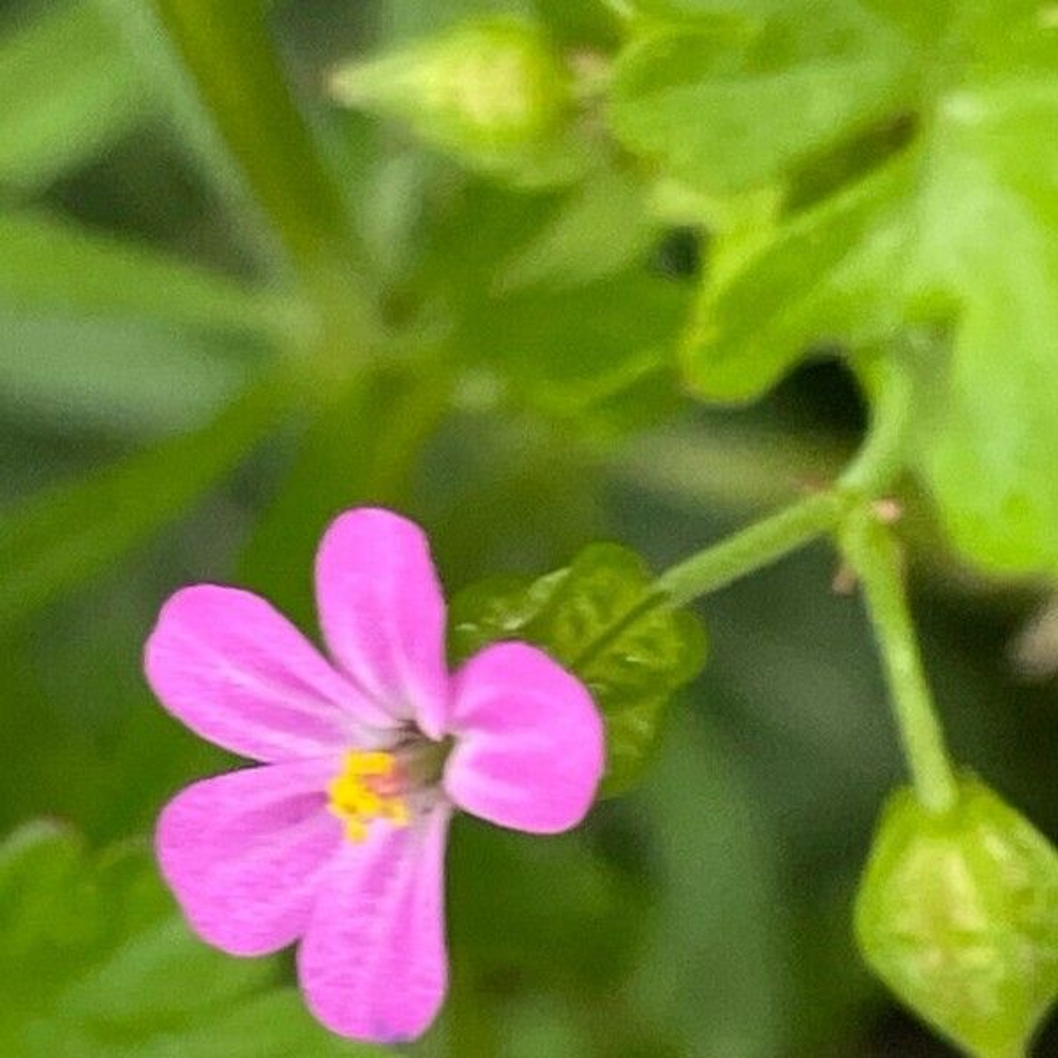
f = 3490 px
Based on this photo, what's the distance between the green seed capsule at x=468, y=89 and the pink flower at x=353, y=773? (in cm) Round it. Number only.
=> 2
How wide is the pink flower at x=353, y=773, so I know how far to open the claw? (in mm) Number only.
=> 12
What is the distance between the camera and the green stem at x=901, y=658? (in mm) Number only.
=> 81
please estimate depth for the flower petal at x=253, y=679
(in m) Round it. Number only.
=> 0.08
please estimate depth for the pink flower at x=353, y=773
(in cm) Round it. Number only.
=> 8
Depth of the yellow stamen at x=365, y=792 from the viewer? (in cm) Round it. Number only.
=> 8
